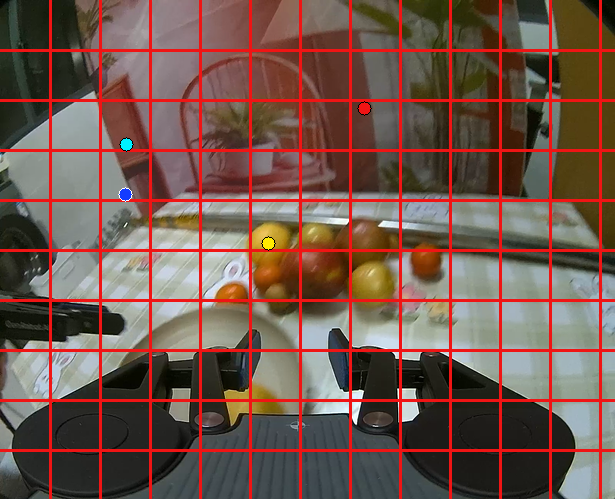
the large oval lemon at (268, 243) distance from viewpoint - 38.2 cm
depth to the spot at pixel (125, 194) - 120.7 cm
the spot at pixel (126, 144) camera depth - 84.6 cm
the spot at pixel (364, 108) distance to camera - 62.4 cm
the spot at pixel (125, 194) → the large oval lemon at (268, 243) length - 120.1 cm
